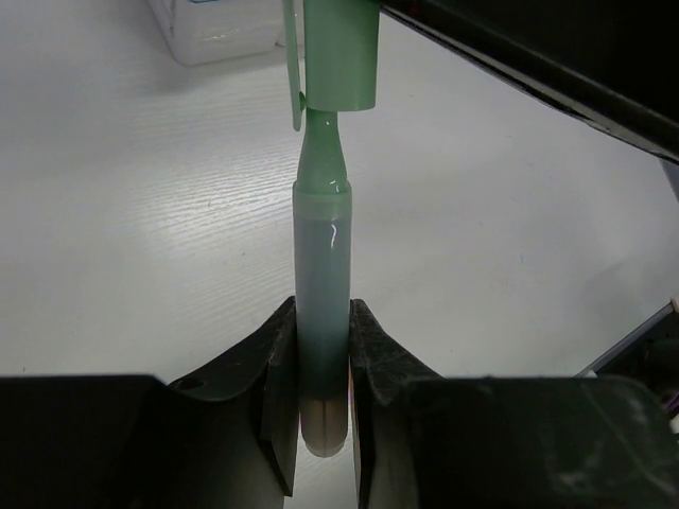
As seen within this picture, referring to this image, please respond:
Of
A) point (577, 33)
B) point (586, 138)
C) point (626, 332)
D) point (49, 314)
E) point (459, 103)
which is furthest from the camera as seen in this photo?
point (586, 138)

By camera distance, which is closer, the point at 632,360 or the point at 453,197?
the point at 453,197

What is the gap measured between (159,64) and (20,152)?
12.2 centimetres

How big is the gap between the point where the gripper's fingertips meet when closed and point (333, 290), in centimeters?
4.8

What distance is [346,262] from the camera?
0.336 ft

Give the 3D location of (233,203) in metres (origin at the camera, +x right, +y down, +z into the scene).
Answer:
(-0.087, -0.046, 0.331)

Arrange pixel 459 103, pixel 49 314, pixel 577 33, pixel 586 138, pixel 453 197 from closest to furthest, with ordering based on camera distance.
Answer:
pixel 577 33, pixel 49 314, pixel 453 197, pixel 459 103, pixel 586 138

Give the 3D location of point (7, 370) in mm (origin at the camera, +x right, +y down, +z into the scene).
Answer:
(-202, 67, 248)

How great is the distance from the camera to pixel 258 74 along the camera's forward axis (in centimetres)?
36.5

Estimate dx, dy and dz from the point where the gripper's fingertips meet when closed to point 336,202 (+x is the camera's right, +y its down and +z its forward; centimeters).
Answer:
(0.5, -2.9, -5.6)

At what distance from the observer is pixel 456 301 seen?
1.336 feet

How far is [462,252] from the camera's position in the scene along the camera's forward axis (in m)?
0.423

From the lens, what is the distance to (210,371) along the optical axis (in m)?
0.081

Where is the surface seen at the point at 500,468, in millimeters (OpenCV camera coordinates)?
(12, 15, 30)

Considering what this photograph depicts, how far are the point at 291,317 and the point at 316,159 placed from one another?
47 millimetres

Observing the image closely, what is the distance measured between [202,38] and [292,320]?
28.4 centimetres

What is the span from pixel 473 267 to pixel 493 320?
58mm

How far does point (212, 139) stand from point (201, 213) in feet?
0.210

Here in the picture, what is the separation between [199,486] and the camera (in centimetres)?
4.0

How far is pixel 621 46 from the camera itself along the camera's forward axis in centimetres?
6.7

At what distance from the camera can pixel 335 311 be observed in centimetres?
10.5

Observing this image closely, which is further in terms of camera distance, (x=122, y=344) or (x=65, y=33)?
(x=65, y=33)

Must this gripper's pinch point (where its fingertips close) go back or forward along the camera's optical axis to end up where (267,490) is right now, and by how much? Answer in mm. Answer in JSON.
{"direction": "back", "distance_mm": 83}

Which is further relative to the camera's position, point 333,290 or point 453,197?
point 453,197

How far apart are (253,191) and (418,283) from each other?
0.173m

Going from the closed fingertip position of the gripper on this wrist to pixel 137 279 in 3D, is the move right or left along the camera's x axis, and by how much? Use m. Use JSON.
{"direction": "left", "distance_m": 0.138}

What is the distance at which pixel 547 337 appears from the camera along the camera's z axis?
452 millimetres
